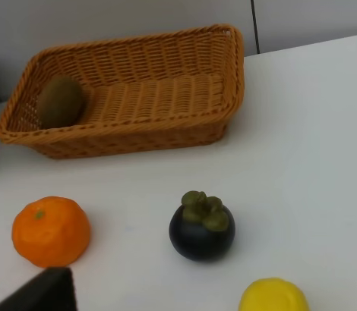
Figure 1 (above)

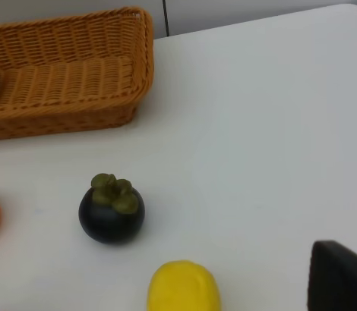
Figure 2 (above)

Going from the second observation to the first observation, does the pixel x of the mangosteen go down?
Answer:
no
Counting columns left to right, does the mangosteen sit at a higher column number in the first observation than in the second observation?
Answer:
yes
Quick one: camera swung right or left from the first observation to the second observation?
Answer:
right
